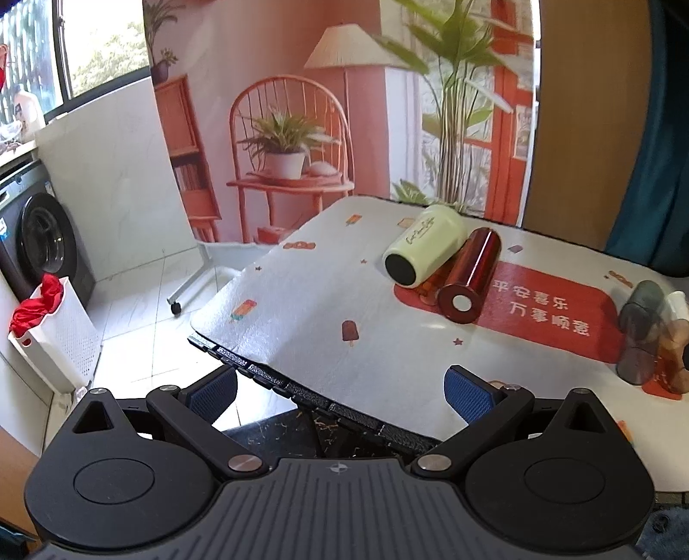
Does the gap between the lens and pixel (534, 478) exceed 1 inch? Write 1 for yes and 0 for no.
1

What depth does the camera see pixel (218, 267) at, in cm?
141.9 centimetres

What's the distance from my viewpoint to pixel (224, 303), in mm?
479 millimetres

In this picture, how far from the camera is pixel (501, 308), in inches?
16.9 inches

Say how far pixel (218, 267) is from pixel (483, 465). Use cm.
149.6 centimetres

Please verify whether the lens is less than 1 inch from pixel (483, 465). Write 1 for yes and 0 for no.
0

